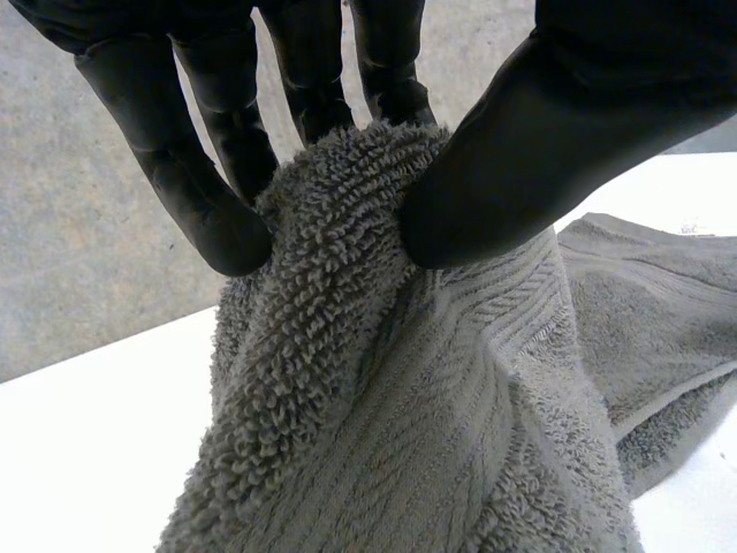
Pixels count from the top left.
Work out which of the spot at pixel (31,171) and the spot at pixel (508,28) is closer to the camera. spot at pixel (31,171)
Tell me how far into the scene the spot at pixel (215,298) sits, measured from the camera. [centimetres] 65.3
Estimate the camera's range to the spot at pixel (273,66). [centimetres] 62.5
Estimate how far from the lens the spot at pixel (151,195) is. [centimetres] 59.5
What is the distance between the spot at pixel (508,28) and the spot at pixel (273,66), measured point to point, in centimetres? 39.8
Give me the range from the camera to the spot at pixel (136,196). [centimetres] 58.8
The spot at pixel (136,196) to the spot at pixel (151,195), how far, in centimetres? 1.8
